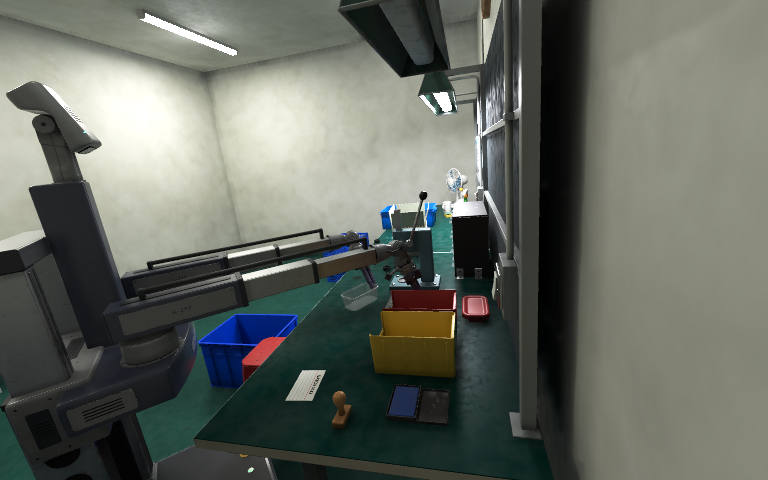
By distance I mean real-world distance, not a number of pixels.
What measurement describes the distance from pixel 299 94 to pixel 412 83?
4.885 ft

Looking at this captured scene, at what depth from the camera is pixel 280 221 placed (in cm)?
490.3

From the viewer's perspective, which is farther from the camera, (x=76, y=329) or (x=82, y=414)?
(x=76, y=329)

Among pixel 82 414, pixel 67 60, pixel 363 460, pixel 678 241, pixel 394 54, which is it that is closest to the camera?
pixel 678 241

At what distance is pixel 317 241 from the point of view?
1389mm

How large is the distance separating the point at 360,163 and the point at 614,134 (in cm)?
409.4

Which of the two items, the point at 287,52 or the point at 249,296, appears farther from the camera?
the point at 287,52

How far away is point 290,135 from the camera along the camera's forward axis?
4.511 meters

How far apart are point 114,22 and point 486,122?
3.324 m

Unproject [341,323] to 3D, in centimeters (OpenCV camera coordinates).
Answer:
(-16.4, 32.2, 127.8)

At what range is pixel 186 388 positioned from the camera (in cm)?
220.0

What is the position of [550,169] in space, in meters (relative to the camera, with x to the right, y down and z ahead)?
(0.394, -0.167, 0.785)

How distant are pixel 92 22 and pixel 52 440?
3.535m

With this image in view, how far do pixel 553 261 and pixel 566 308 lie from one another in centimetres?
13.2

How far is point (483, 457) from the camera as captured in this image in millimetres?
671

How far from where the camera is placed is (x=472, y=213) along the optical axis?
5.104 feet

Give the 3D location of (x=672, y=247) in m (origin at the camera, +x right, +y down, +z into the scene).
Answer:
(0.286, 0.007, 0.328)

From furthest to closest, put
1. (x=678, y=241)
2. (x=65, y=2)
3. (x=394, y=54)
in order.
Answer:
(x=65, y=2) > (x=394, y=54) > (x=678, y=241)

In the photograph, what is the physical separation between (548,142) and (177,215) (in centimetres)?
435.3

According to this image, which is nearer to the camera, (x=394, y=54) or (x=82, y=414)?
(x=82, y=414)

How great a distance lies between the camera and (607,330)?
49.4 centimetres

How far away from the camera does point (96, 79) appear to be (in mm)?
3201

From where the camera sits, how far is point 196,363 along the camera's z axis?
8.128 ft
